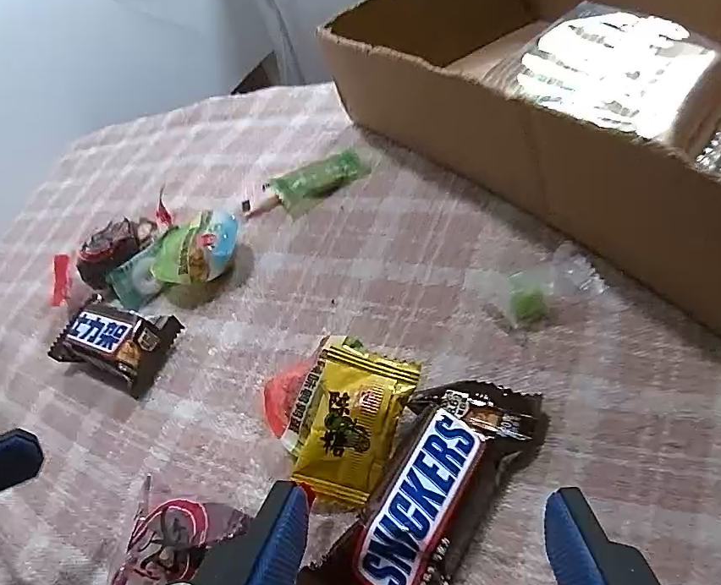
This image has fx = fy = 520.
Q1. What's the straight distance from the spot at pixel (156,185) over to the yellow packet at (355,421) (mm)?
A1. Just about 256mm.

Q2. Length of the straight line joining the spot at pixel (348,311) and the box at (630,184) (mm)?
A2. Best guess: 114mm.

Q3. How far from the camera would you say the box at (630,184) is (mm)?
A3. I'd say 136mm.

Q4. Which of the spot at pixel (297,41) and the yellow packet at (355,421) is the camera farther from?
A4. The spot at pixel (297,41) is the farther one.

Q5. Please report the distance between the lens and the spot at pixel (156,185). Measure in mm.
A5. The spot at pixel (156,185) sits about 330mm away.

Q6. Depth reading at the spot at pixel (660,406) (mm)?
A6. It's roughly 138mm from the lens.

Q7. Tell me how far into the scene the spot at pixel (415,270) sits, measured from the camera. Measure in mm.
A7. About 206mm from the camera.

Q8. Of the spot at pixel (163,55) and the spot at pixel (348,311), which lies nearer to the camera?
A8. The spot at pixel (348,311) is closer to the camera.

